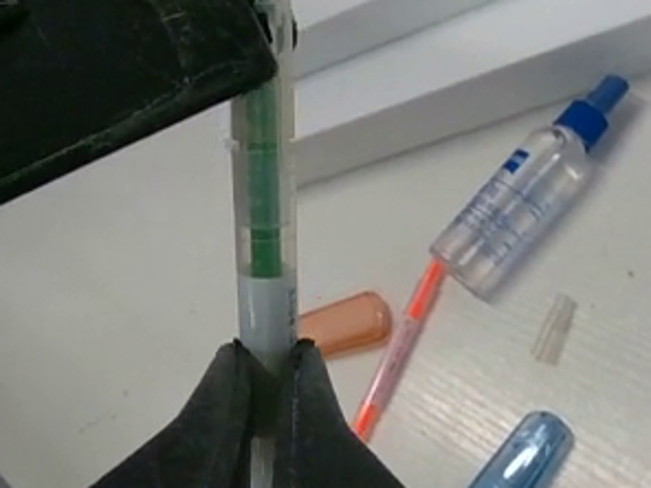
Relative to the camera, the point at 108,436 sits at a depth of 20 inches.
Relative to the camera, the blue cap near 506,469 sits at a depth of 15 inches.
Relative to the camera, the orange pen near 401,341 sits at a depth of 17 inches.
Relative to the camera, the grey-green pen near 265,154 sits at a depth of 5 inches.
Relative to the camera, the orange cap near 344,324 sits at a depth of 18 inches.
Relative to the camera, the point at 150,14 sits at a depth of 5 inches.
